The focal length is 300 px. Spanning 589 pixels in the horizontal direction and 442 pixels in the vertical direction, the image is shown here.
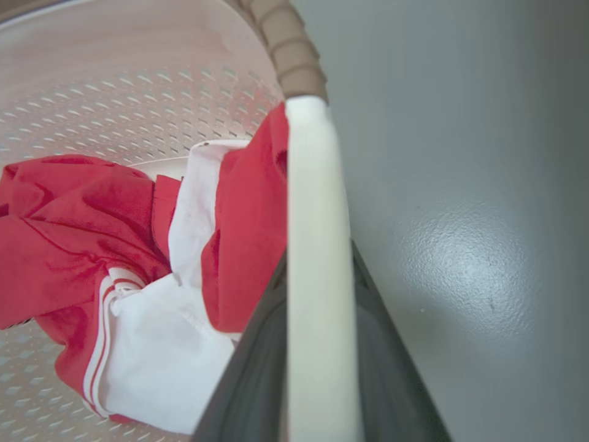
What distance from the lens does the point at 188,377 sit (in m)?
0.17

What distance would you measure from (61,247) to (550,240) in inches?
13.79

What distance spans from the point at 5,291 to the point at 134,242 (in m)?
0.08

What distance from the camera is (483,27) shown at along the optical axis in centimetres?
25.4

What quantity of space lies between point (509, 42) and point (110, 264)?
0.36 m

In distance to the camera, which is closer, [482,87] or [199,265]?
[199,265]

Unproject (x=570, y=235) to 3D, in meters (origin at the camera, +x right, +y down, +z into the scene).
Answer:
(0.218, 0.011, 0.223)

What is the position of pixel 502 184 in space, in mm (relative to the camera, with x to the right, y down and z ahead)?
(175, -31, 242)

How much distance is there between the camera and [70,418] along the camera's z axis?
0.705 ft

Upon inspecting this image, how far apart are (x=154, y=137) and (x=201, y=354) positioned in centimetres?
15.1

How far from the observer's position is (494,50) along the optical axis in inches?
9.90

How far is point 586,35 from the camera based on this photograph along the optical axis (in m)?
0.23

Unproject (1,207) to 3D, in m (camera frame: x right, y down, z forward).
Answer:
(-0.196, -0.009, 0.203)

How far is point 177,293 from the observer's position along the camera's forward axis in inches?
6.86

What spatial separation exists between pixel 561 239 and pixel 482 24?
0.20m

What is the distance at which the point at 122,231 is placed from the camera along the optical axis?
0.651ft

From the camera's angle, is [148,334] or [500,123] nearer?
[148,334]

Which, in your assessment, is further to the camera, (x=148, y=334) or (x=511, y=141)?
(x=511, y=141)

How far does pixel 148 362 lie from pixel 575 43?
397 millimetres

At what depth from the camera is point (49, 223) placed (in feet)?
0.63

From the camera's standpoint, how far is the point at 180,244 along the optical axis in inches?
7.13
